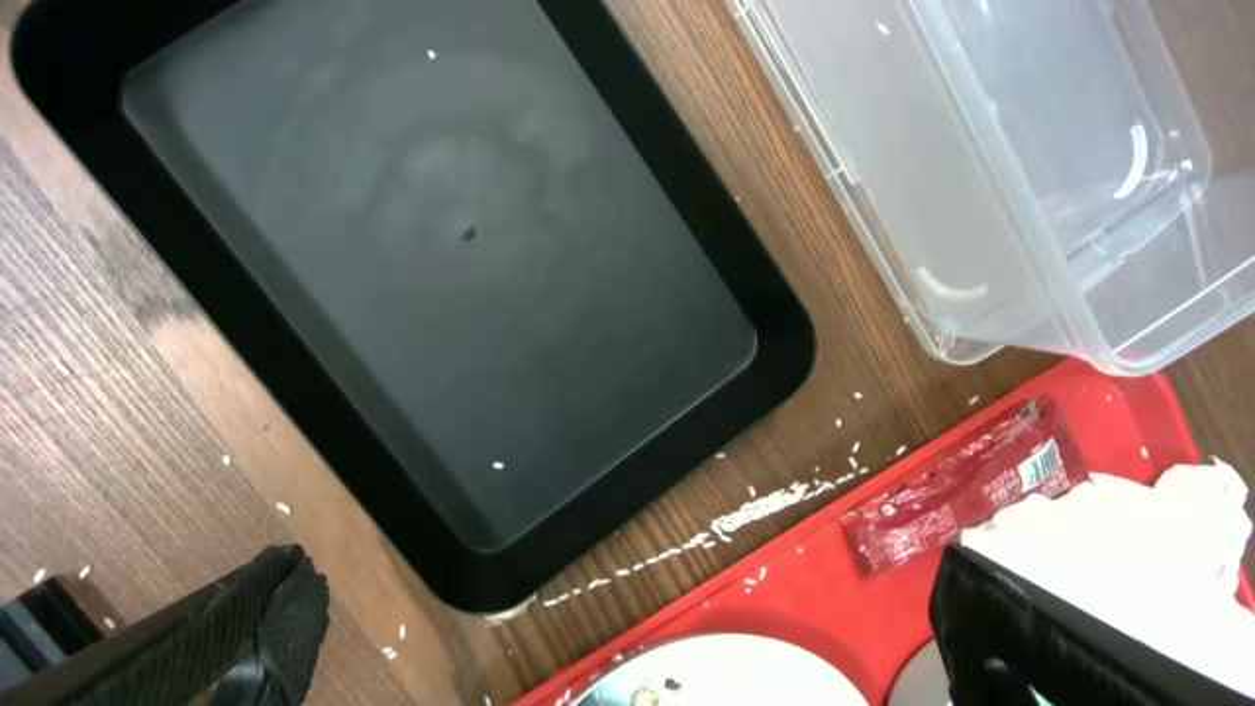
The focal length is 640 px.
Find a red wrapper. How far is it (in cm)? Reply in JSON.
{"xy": [1016, 459], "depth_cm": 31.9}
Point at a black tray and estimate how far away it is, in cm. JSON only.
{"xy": [608, 342], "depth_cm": 29.4}
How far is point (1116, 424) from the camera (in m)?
0.342
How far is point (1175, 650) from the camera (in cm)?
34.3
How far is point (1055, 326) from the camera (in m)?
0.228
